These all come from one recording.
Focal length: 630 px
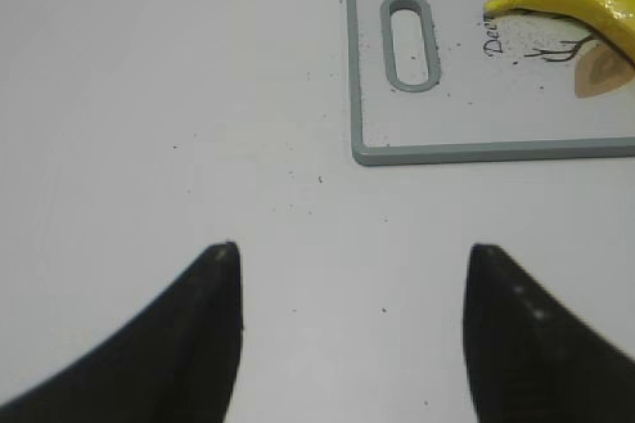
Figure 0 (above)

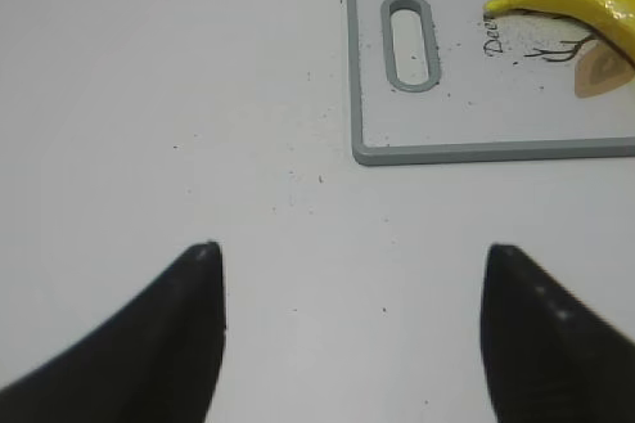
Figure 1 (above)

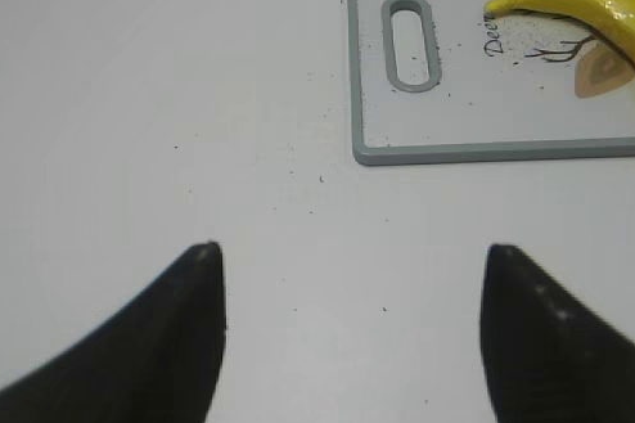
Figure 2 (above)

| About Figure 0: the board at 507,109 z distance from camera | 433 mm. |
